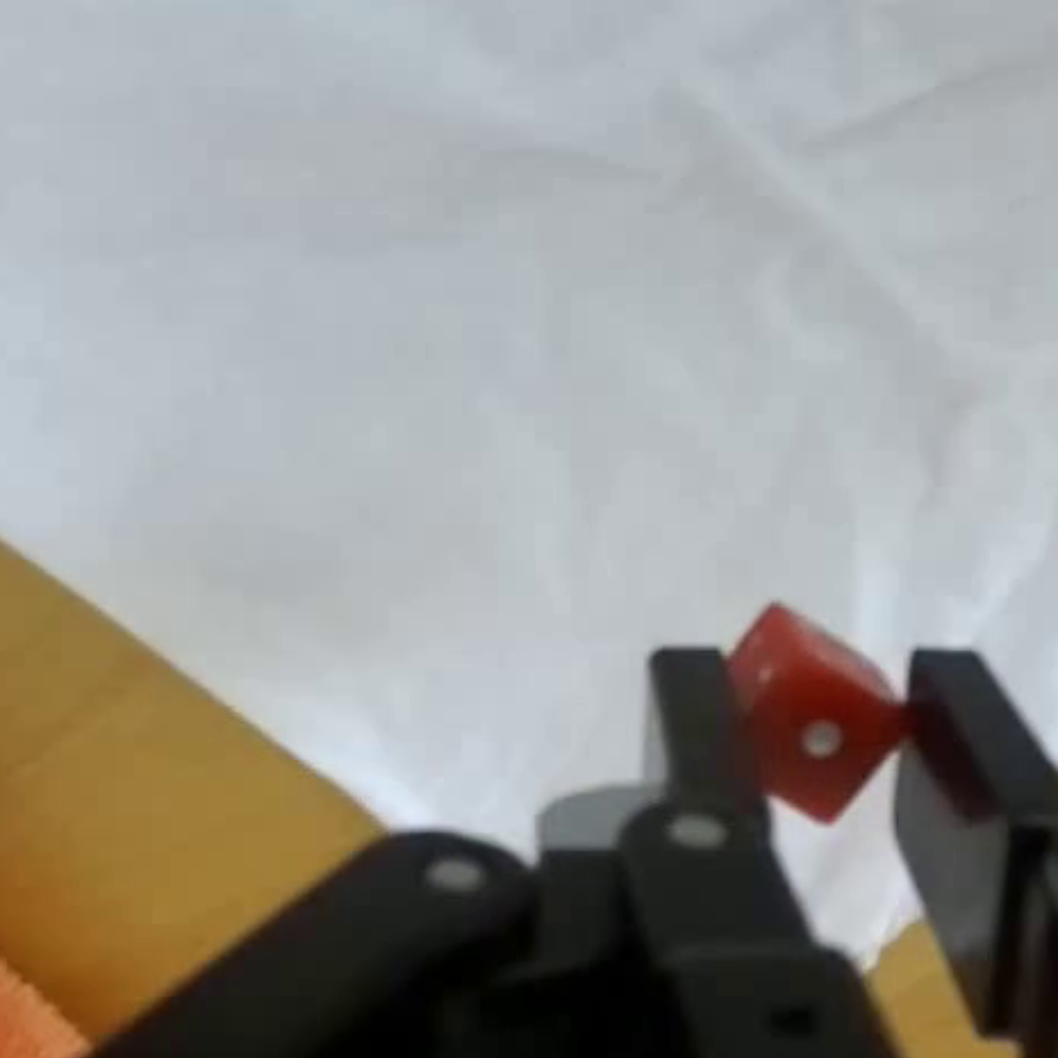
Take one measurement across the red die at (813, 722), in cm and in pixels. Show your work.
True span ≈ 1.8 cm
Edges: (730, 655), (873, 771)
Span in pixels = √((873 - 730)² + (771 - 655)²) = 184 px
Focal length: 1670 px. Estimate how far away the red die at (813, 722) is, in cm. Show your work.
Distance from the camera = focal length · true span / span in pixels = 1670 · 1.8 / 184 = 16.3 cm
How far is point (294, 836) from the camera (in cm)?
25.5
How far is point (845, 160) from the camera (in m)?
0.215
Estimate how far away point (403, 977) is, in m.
0.107
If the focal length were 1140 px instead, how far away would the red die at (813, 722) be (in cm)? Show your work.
Distance from the camera = focal length · true span / span in pixels = 1140 · 1.8 / 184 = 11.2 cm
